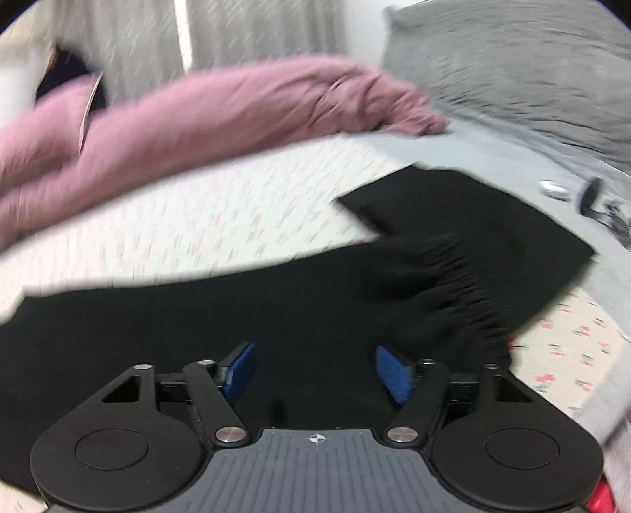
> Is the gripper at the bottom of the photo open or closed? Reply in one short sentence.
The gripper is open, with its two blue-tipped fingers spread apart.
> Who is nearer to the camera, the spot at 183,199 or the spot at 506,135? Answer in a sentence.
The spot at 183,199 is closer.
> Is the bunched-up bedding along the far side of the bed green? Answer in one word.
No
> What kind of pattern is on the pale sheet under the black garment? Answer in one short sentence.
It has a scattered print of small red motifs that look like cherries.
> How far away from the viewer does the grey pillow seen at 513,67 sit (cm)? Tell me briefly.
57.6 cm or so.
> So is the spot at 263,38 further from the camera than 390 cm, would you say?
no
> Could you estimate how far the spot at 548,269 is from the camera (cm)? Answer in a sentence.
It's roughly 22.0 cm from the lens.
